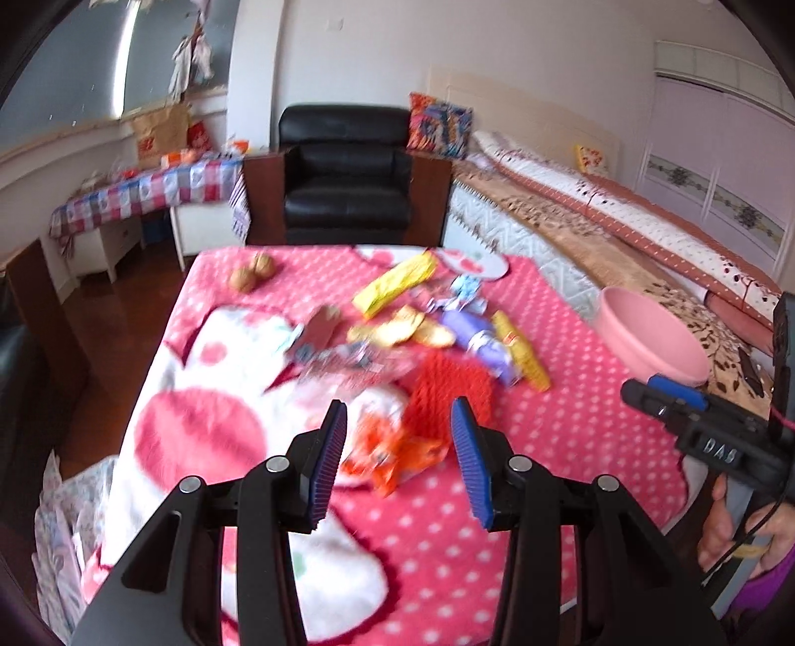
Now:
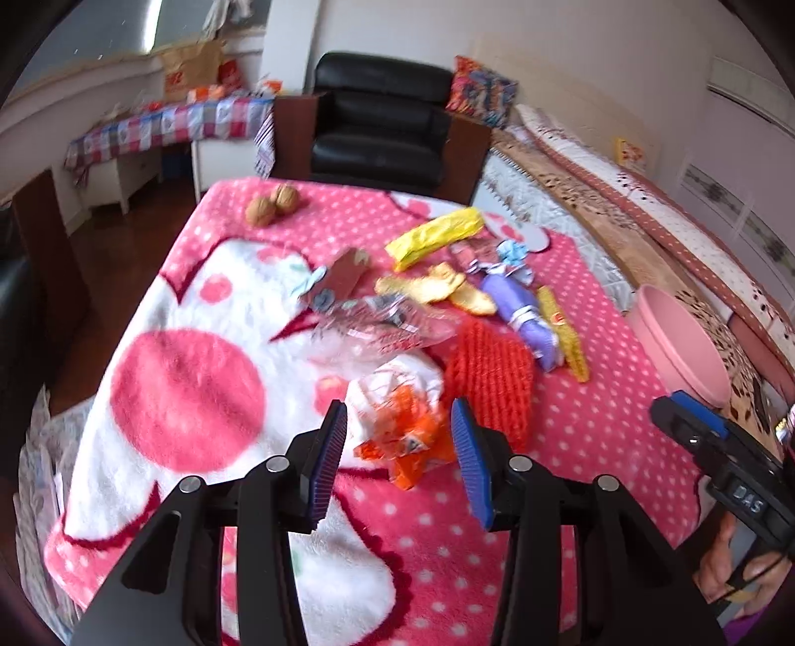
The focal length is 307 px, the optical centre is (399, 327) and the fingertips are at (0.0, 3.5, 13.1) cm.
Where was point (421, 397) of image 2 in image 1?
[384, 422]
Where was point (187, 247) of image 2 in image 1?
[183, 317]
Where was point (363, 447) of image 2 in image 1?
[347, 465]
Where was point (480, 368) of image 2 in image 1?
[441, 392]
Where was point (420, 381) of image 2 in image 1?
[384, 409]
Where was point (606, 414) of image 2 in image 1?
[572, 415]
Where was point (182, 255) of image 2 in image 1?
[180, 324]
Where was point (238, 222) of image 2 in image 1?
[224, 291]
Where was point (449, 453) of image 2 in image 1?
[420, 465]
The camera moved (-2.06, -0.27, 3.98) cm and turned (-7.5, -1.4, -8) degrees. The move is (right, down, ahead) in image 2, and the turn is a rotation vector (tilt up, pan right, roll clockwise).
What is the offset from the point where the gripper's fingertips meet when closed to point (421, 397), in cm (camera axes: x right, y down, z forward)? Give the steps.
In image 1: (384, 422)
Lens distortion: small
Without the rotation = (384, 422) rotated by (7.5, 1.4, 8) degrees = (382, 377)
Disparity in x = 382 - 421 = -39 px
Pixels from centre = 382 - 399 = -17 px
Depth = (focal length * move right - pixels from centre * move ahead) / disparity = (307 * (-2.06) - (-17) * 3.98) / (-39) = (-632.42 - (-67.66)) / (-39) = -564.76 / (-39) = 14.5 cm
Right of the camera = (x - centre x) * depth / focal length = (421 - 399) * 14.5 / 307 = 1.0 cm
Down from the camera = (y - centre y) * depth / focal length = (397 - 327) * 14.5 / 307 = 3.3 cm
Offset = (right, down, depth) - fingertips = (1.0, 3.3, 14.5) - (0.0, 3.5, 13.1) = (1.0, -0.2, 1.4) cm
Between the fingers? maybe
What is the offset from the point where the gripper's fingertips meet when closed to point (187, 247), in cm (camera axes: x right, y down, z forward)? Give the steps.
In image 1: (183, 317)
Lens distortion: too large to triangulate
Estimated depth ~ 23.1 cm
Right of the camera ~ -20.0 cm
Down from the camera ~ -7.5 cm
Offset = (right, down, depth) - fingertips = (-20.0, -7.5, 23.1) - (0.0, 3.5, 13.1) = (-20.0, -11.0, 10.0) cm
Between the fingers? no
